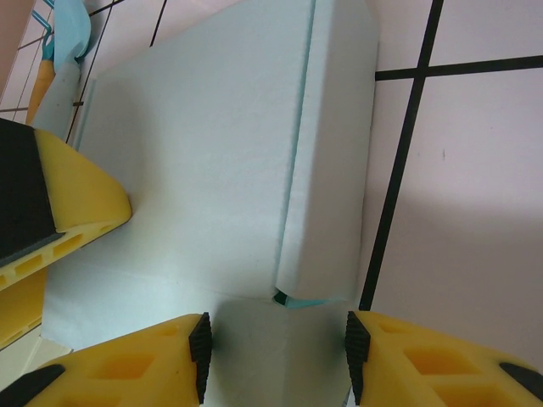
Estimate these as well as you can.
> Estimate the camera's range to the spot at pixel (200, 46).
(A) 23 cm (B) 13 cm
B
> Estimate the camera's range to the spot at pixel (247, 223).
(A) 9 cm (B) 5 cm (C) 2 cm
A
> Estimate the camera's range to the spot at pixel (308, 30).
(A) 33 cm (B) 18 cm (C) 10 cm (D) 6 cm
C
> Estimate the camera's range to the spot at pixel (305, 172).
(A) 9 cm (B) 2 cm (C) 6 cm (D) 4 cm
A
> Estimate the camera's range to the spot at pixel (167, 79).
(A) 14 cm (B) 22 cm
A
